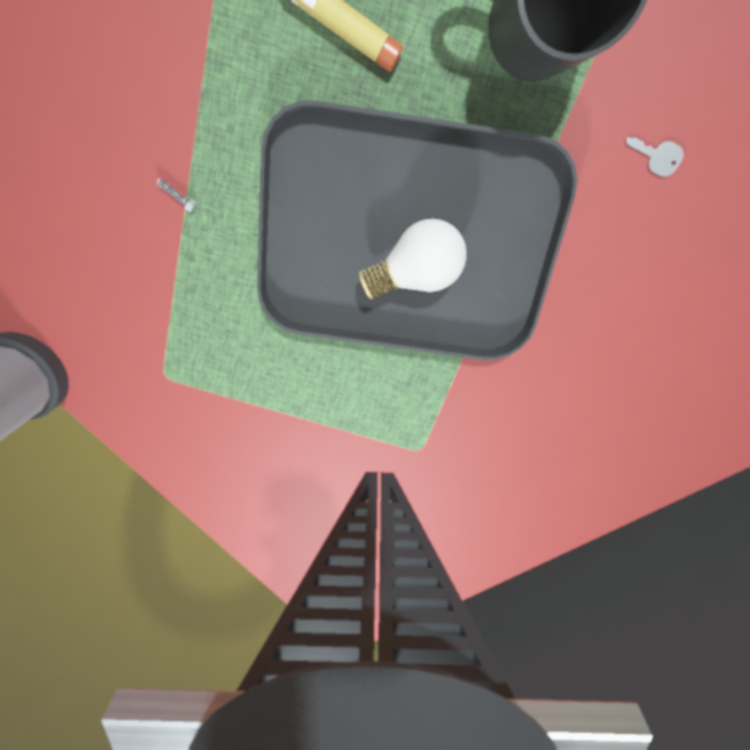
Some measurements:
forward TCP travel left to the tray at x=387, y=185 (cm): 29.3
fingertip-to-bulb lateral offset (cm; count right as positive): 2.8
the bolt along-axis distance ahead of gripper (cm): 29.1
